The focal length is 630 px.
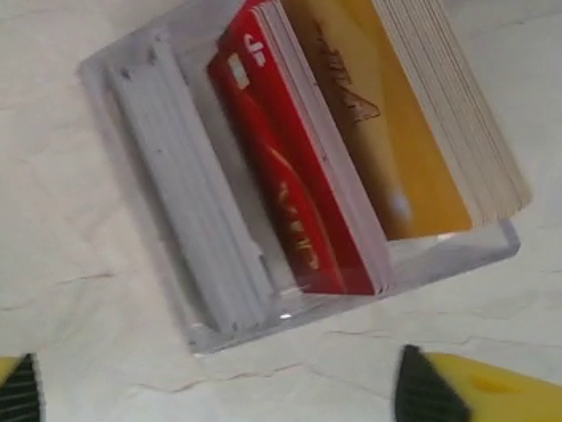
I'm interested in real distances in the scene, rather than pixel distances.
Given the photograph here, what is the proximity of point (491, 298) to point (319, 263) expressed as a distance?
2.99 inches

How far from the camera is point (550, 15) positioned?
0.223m

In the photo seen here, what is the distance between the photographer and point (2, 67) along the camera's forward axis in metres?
0.245

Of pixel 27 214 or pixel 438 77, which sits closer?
pixel 438 77

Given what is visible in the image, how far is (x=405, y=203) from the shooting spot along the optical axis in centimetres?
17.3

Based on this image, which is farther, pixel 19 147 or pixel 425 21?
pixel 19 147

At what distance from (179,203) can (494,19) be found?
0.131 meters

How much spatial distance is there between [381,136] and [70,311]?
0.152 meters

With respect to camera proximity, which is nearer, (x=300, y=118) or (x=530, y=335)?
(x=300, y=118)

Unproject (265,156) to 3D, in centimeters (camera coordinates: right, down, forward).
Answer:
(-0.5, -1.7, 19.9)

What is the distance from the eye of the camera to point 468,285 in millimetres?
235

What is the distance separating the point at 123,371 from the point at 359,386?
9.2cm

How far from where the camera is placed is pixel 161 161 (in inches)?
7.22

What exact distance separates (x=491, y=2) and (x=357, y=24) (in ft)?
0.288

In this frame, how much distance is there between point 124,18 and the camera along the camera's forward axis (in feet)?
0.782

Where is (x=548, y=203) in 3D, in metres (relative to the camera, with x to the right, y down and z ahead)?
(0.092, -0.003, 0.230)

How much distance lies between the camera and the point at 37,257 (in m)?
0.251

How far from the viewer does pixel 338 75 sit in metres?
0.176

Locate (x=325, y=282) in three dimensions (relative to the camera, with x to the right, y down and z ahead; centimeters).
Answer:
(1.3, 2.1, 19.7)

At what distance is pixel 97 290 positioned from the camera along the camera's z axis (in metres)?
0.250

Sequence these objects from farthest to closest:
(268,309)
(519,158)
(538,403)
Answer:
1. (519,158)
2. (268,309)
3. (538,403)

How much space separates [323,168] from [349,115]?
20 millimetres

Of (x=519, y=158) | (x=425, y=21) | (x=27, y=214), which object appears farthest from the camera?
(x=27, y=214)
